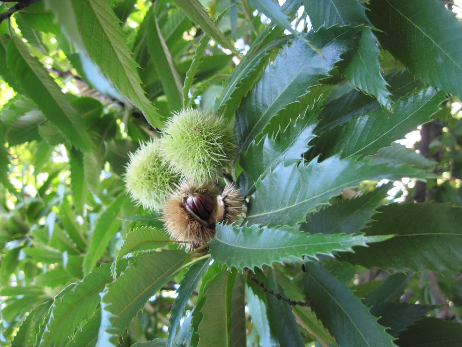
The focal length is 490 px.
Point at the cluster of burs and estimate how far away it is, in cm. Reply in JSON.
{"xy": [186, 176], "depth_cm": 44.4}
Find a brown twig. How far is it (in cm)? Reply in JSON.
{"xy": [276, 294], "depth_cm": 43.7}
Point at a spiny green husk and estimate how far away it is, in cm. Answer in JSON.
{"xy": [198, 145], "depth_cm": 42.8}
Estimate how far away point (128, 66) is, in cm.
39.4
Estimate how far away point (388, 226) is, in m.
0.43
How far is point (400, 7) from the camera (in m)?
0.39
